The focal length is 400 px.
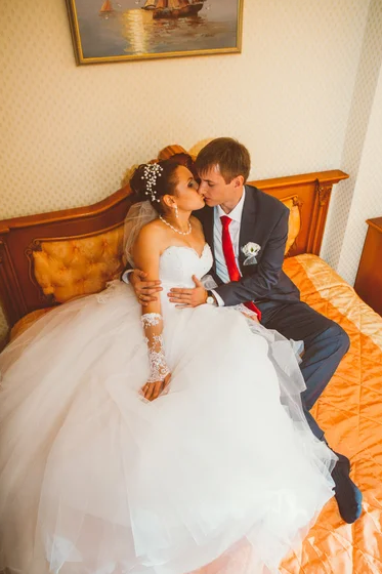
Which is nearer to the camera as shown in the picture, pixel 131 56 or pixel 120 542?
pixel 120 542

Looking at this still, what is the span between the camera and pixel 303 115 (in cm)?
277

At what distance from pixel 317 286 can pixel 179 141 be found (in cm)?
140

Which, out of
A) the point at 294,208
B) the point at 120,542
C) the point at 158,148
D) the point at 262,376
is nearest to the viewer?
the point at 120,542

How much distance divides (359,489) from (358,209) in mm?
2144

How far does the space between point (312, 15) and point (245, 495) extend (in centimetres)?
269

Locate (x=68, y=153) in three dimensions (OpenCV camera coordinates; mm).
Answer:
(-725, -789, 2337)

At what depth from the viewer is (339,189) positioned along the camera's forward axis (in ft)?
10.4

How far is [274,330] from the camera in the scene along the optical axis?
2166 millimetres

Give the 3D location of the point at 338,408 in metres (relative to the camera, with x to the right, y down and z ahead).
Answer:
(0.76, 0.63, 2.06)

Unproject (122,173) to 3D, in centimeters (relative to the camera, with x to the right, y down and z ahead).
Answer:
(-44, -72, 251)

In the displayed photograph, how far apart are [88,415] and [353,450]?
1.23 m

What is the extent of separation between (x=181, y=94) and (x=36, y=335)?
1648 millimetres

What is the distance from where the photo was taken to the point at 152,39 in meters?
2.16

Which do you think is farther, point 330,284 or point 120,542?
point 330,284

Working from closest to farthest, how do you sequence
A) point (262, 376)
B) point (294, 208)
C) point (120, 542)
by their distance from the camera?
point (120, 542), point (262, 376), point (294, 208)

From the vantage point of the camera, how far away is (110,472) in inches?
55.7

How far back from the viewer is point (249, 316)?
2265 mm

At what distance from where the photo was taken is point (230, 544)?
59.2 inches

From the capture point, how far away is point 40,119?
2.19 metres

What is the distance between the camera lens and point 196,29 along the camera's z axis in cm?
221

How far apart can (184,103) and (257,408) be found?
1.86 metres

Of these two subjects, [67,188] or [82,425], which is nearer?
[82,425]
